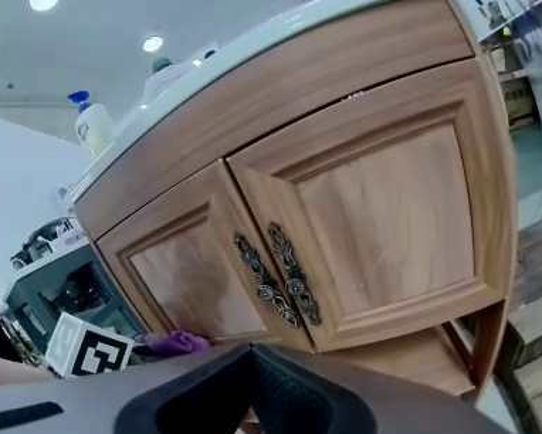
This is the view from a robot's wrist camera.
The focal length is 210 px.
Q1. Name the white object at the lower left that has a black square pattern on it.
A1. A cube with a fiducial marker

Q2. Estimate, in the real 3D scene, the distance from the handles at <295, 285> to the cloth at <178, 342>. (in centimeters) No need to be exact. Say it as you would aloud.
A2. twenty-one centimetres

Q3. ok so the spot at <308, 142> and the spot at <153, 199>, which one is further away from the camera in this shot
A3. the spot at <153, 199>

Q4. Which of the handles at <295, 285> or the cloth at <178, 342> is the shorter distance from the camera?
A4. the handles

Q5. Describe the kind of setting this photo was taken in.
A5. Indoors, in front of a wooden cabinet

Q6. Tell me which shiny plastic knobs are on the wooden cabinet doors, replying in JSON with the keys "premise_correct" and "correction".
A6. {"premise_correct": false, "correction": "The doors have ornate, dark metal-looking handles, not shiny plastic knobs."}

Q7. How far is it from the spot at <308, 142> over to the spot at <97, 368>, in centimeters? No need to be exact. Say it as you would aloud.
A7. thirty-two centimetres

